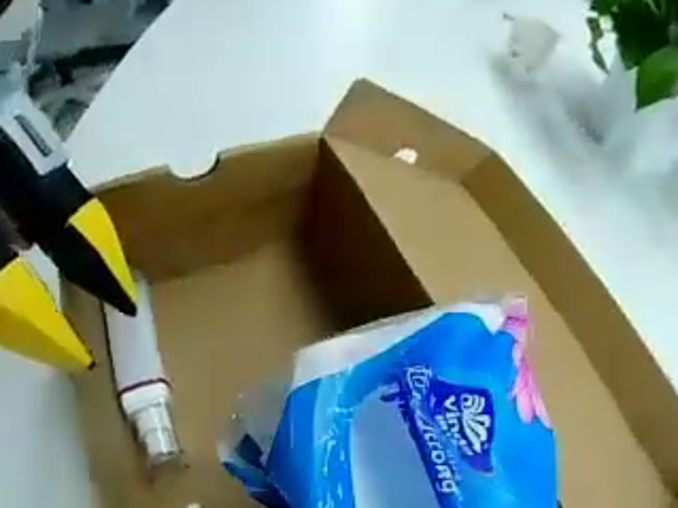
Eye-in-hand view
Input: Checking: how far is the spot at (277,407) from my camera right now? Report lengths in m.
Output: approximately 0.094 metres
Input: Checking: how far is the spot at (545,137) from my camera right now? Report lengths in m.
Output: approximately 0.478 metres
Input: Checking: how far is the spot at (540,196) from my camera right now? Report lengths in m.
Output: approximately 0.398 metres
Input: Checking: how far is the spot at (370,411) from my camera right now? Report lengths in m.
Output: approximately 0.080 metres
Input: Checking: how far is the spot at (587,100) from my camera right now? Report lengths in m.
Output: approximately 0.592 metres
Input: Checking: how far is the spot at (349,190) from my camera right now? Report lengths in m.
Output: approximately 0.241 metres
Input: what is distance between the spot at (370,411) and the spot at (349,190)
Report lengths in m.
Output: approximately 0.173 metres
